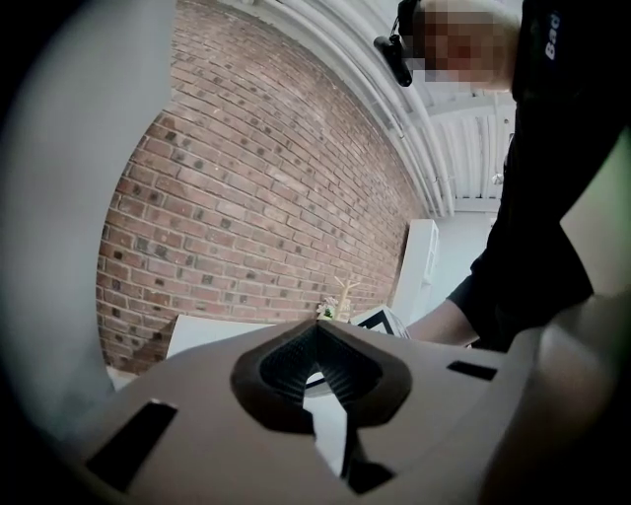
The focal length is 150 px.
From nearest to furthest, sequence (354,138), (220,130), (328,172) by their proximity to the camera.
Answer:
(220,130)
(328,172)
(354,138)

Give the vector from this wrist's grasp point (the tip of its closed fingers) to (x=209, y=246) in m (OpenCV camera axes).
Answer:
(-0.420, -0.065, 0.397)

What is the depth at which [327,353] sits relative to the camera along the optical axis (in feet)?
0.303

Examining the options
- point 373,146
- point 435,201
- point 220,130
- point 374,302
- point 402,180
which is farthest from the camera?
point 435,201

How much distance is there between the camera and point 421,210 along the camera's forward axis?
2089 millimetres

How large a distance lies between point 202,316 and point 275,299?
13.44 inches

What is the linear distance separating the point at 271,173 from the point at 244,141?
0.615ft

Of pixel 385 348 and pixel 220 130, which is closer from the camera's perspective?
pixel 385 348

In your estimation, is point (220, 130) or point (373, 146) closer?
point (220, 130)

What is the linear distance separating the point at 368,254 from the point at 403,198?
97.0cm

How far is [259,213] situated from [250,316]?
1.562ft

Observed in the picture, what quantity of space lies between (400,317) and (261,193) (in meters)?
1.672

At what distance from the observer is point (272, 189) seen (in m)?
0.638

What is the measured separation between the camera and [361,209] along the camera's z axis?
1.051 meters

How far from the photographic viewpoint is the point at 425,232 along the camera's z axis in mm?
1442

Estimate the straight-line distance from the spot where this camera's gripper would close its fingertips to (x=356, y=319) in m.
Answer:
0.128

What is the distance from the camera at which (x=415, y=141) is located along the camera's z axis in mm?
1147

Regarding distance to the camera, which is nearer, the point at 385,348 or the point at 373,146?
the point at 385,348

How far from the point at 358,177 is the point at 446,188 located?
162.2 cm

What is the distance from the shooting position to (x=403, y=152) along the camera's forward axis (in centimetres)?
141.4

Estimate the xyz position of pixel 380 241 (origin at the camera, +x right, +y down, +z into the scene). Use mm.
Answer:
(576, -72, 1272)

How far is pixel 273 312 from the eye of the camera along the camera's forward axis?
706 mm

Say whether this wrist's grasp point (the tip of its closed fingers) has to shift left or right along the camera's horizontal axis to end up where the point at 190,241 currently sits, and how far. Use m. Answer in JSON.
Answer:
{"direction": "left", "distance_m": 0.475}

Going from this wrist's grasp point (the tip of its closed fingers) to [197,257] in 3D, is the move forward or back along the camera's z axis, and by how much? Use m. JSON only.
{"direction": "forward", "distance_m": 0.372}

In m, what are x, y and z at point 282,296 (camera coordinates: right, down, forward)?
(-0.170, 0.242, 0.731)

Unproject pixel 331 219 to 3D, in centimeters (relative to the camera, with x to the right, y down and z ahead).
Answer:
(9.6, -17.9, 88.1)

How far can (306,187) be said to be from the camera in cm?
74.7
